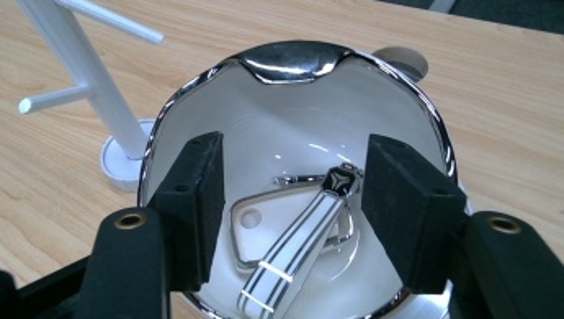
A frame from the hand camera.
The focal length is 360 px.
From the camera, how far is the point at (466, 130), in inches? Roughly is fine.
~10in

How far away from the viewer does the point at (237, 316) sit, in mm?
~141mm

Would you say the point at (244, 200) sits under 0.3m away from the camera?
yes

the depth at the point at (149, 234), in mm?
~64mm

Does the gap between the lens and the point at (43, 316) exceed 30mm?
yes

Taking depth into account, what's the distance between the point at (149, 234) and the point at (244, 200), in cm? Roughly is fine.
~14cm

